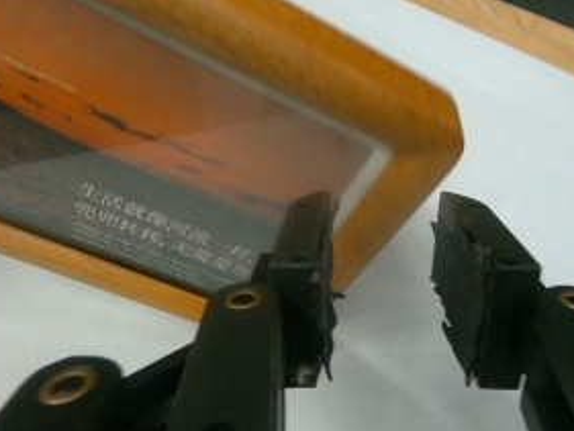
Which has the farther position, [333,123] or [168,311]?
[168,311]

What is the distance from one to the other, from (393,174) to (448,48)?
0.249 metres

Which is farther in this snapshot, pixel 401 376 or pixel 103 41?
pixel 401 376

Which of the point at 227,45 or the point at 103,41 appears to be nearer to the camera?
the point at 227,45

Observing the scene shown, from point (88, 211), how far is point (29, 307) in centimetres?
9.2

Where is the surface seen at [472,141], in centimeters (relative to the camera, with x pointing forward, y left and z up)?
(24.4, -10.7, 4.2)

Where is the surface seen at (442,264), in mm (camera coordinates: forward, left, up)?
(101, -36, -11)

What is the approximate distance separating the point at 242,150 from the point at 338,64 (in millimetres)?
29

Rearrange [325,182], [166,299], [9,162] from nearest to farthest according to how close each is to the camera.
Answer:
[325,182]
[9,162]
[166,299]

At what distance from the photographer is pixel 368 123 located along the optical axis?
0.287 feet

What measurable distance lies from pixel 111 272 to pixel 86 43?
81 mm

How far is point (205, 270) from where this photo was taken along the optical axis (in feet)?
0.502

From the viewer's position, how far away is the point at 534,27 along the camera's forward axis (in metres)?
0.340

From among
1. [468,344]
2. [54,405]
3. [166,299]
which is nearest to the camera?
[54,405]

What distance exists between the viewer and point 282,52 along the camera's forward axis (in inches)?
3.27

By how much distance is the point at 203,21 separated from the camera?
9.9 centimetres

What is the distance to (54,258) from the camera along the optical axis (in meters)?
0.162

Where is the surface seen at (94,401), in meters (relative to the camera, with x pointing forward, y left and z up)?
(0.056, 0.023, -0.022)

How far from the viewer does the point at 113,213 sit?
148mm

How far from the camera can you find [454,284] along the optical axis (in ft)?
0.290

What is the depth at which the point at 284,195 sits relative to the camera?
110 mm

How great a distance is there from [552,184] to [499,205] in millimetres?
35
